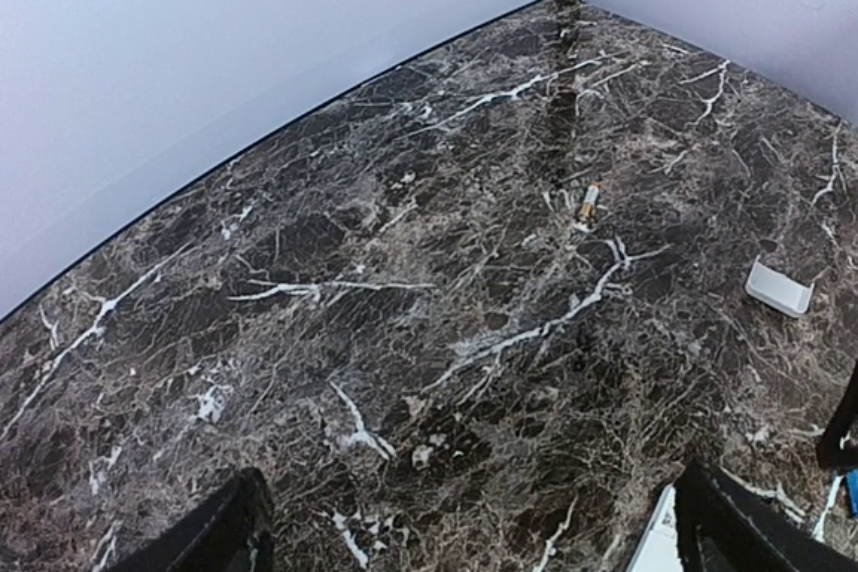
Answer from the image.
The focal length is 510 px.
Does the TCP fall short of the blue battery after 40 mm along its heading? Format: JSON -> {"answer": true}
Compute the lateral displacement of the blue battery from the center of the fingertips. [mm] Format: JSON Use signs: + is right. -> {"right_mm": 260}
